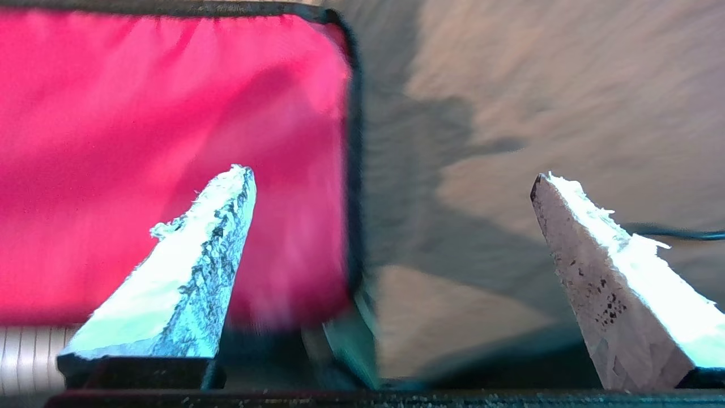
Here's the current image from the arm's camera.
By how much does the camera's distance to point (518,302) exceed its distance to point (483,122)? Tell me briefly. -> Point (518,302) is farther by 14.2 centimeters.
Now determine: point (433,377) or point (631,169), which is farther from the camera? Tell me briefly. -> I think point (433,377).
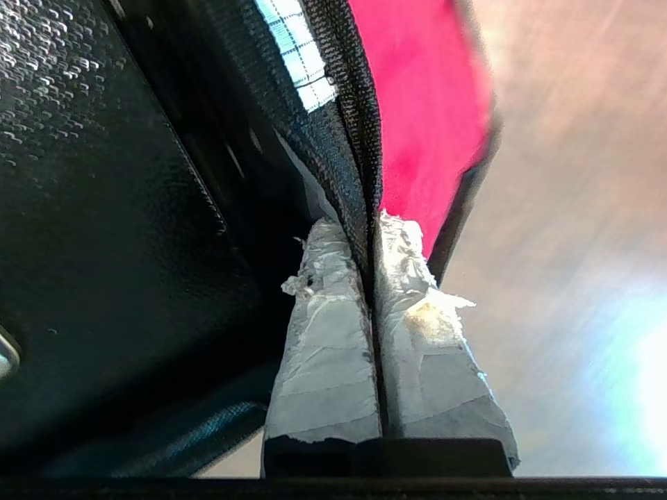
By how much does the camera's distance to point (520,386) exceed its distance to point (586,141)? Tell me briefly. -> Point (520,386) is farther by 6.5 centimeters.
Now determine: point (582,312) or point (149,227), which is farther from the camera? Tell me briefly. -> I think point (582,312).
